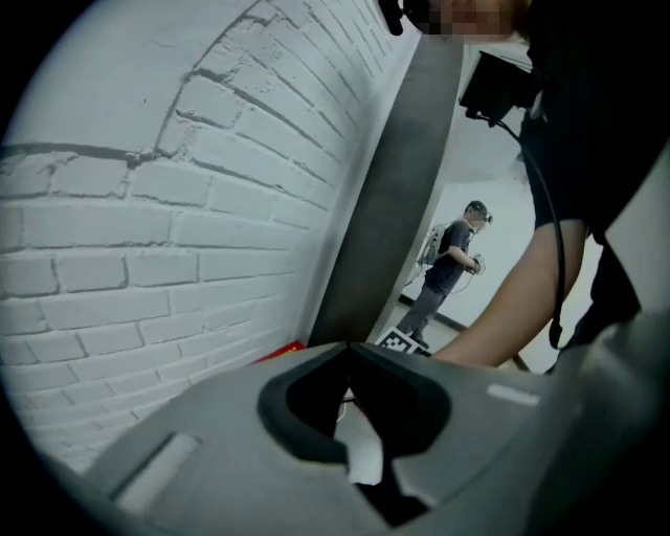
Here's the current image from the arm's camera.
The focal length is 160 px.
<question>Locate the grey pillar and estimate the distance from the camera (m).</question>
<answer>(387, 187), 0.404 meters</answer>
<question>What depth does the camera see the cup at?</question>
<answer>I can't tell, because I don't see any cup.</answer>
